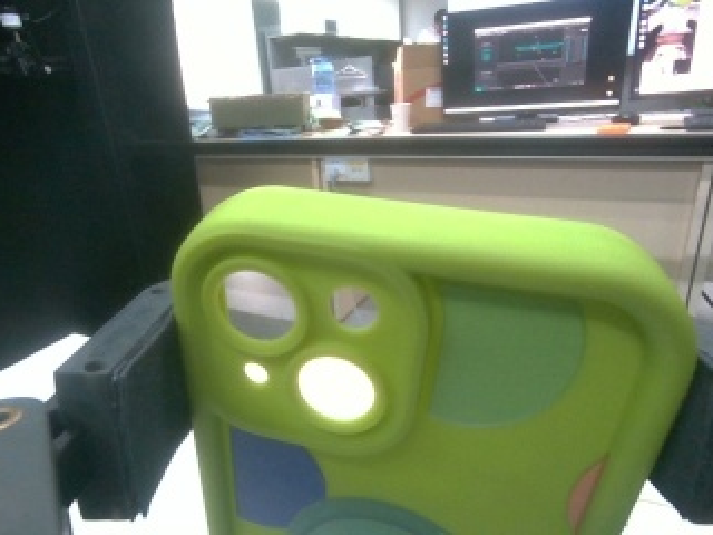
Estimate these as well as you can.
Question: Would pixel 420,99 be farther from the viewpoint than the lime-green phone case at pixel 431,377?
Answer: Yes

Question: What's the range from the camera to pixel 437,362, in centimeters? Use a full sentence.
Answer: The camera sees pixel 437,362 at a depth of 7.4 cm.

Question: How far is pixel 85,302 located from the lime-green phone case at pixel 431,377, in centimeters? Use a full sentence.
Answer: The distance of pixel 85,302 from the lime-green phone case at pixel 431,377 is about 162.9 cm.

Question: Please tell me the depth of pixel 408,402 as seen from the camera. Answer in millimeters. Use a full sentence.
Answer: In camera coordinates, pixel 408,402 has a depth of 74 mm.

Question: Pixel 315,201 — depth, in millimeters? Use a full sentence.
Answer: Along the camera's viewing axis, pixel 315,201 is 76 mm out.

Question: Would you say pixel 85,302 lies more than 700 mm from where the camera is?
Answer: Yes

